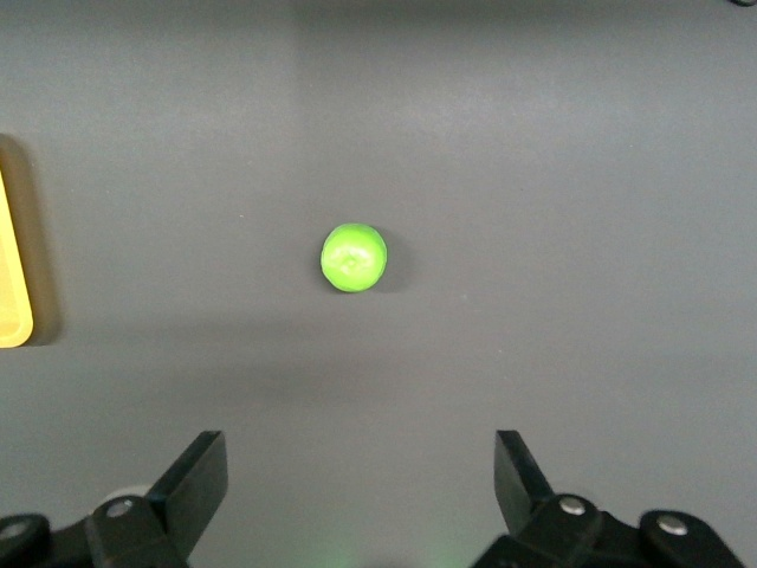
what is distance of the apple to the camera
Answer in centimeters. Number only. Answer: 50.1
Is the apple small enough across to fit a 20 cm opening? Yes or no? Answer: Yes
